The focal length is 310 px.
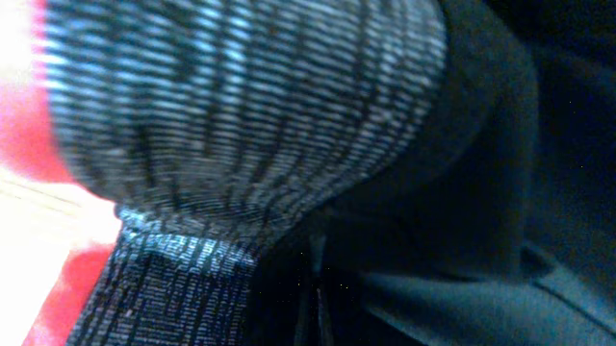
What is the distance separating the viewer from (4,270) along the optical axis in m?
0.127

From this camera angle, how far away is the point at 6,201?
107mm

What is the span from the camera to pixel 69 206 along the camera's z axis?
4.07 inches

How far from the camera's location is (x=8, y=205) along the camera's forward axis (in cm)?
10.8

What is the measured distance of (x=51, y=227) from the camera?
110mm

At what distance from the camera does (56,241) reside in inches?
4.47
